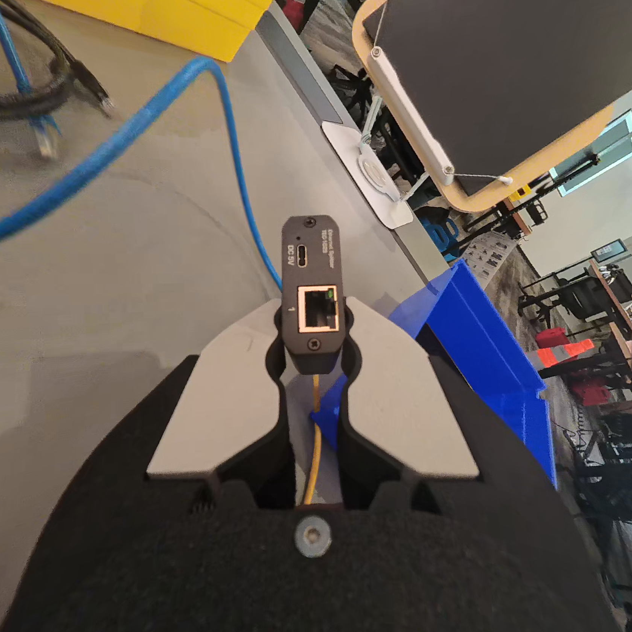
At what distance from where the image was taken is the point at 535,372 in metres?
0.408

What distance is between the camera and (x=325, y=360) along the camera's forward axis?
108 millimetres

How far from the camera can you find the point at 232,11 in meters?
0.362

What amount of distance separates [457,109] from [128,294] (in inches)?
18.92

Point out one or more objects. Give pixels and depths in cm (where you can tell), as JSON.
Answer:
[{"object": "small black switch", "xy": [312, 289], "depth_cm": 10.6}, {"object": "blue cord", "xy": [111, 148]}, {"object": "blue bin", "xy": [483, 355], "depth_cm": 42.8}, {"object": "thin yellow cable", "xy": [316, 454]}, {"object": "black cord", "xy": [32, 93]}]

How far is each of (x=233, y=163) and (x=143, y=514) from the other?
0.360 meters

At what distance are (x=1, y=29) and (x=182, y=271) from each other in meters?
0.184

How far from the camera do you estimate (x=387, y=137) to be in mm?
1729

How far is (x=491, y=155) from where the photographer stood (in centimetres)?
43.5

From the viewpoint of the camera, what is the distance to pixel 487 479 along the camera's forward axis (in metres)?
0.060

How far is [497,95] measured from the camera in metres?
0.430

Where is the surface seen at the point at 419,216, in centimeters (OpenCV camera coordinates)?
(73.5, -71.1, 220.4)

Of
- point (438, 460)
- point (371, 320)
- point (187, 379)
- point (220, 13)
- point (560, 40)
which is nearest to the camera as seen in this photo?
point (438, 460)

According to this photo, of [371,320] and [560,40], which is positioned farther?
[560,40]

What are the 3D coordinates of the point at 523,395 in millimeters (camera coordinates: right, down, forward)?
(283, 110, 412)

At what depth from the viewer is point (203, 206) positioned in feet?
0.947

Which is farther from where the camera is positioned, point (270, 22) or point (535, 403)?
point (270, 22)

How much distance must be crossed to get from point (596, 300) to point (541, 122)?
444.9cm
